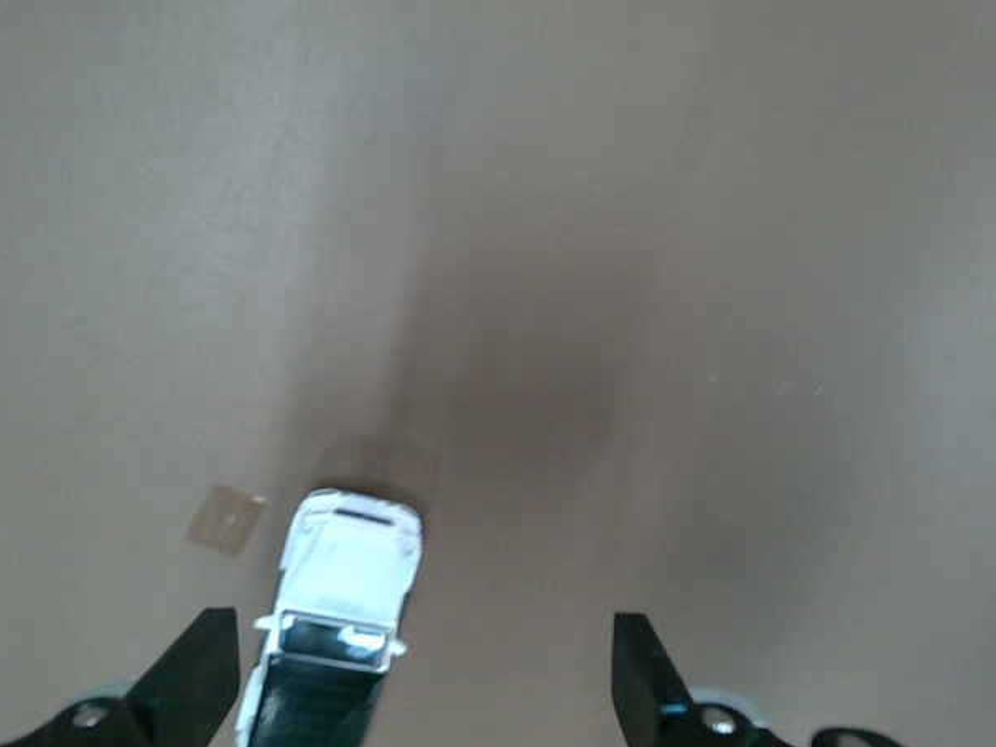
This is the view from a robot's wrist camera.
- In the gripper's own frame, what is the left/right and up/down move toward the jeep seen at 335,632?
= 39 millimetres left, 34 millimetres down
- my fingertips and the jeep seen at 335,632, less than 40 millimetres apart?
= no
